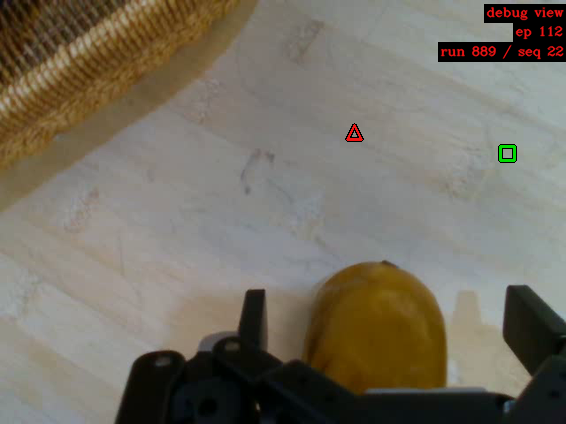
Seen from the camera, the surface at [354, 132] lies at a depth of 9.7 inches.
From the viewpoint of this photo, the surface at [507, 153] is 9.3 inches away.
